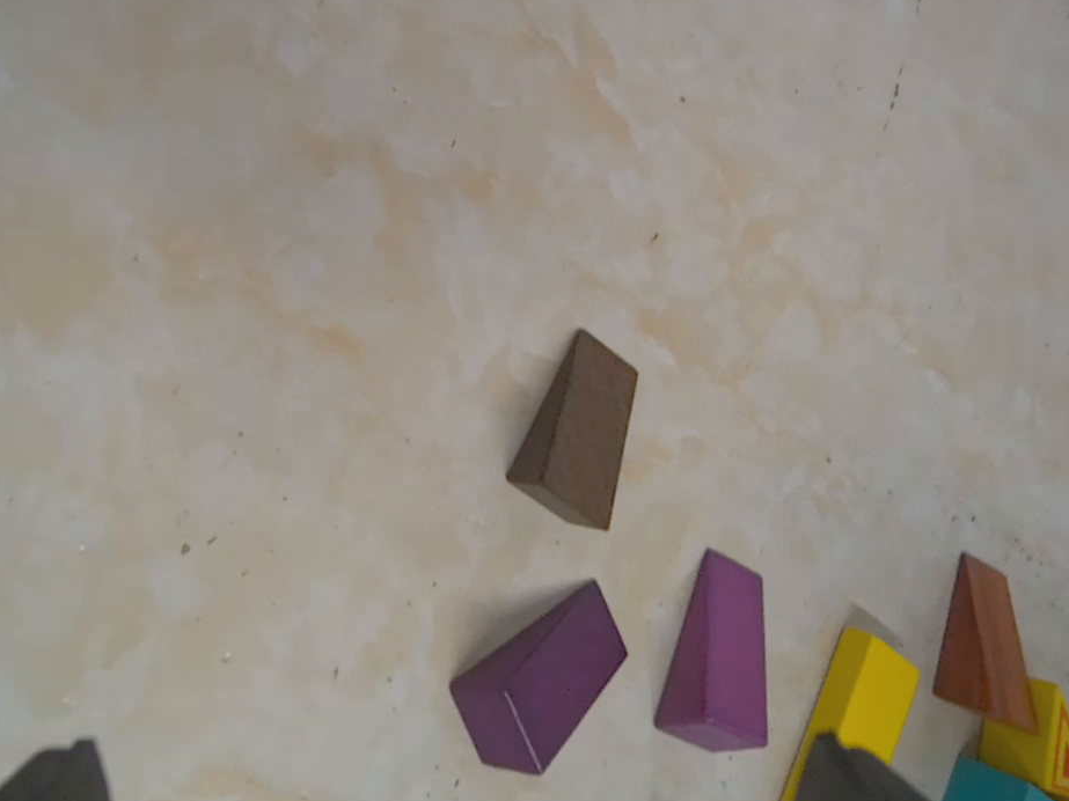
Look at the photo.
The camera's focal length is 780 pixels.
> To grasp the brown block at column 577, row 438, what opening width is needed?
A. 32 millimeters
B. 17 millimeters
A
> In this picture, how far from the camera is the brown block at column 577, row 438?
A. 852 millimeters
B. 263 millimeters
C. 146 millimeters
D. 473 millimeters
B
